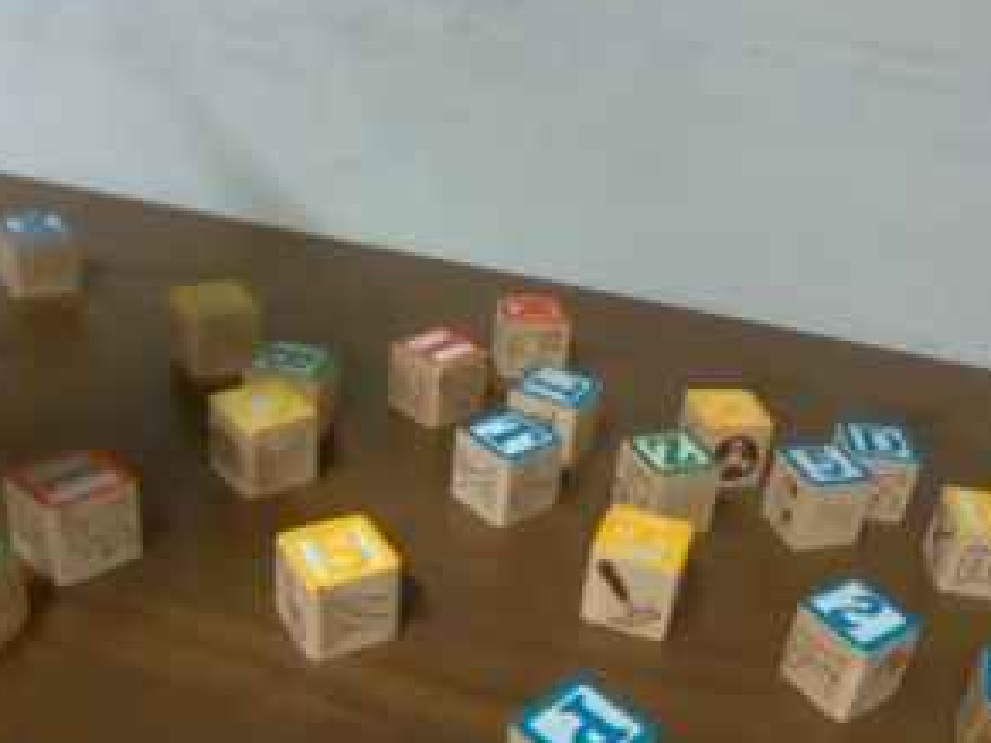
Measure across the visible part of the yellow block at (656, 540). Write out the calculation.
Real size ≈ 3.0 cm
Edge pixels: (601, 528), (687, 548)
Apparent size = √((687 - 601)² + (548 - 528)²) = 88 px
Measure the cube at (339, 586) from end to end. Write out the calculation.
Real size ≈ 4.2 cm
Edge pixels: (323, 521), (355, 650)
Apparent size = √((355 - 323)² + (650 - 521)²) = 133 px
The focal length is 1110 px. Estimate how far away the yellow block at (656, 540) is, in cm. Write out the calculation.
Depth = focal length · real size / apparent size = 1110 · 3.0 / 88 = 37.8 cm
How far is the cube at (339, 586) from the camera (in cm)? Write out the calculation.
Depth = focal length · real size / apparent size = 1110 · 4.2 / 133 = 35.1 cm
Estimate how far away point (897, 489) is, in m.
0.458
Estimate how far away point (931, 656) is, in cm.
39.7
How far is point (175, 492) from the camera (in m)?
0.408
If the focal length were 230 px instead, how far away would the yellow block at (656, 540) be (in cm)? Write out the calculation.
Depth = focal length · real size / apparent size = 230 · 3.0 / 88 = 7.8 cm
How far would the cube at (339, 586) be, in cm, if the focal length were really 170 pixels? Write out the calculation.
Depth = focal length · real size / apparent size = 170 · 4.2 / 133 = 5.4 cm
